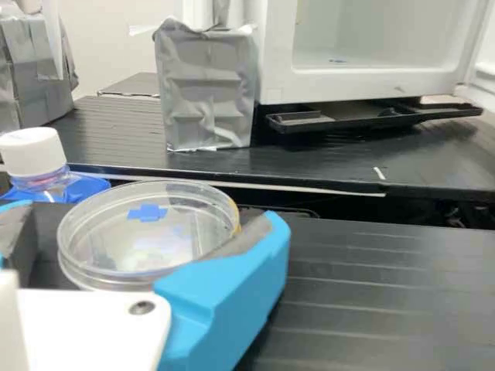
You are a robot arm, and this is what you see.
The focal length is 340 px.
<question>6.3 centimetres of clearance, enough for the support block? Yes or no?</question>
<answer>no</answer>
<question>Find the distance between the support block and the camera. In centimetres, please.</question>
<answer>about 32.3 centimetres</answer>
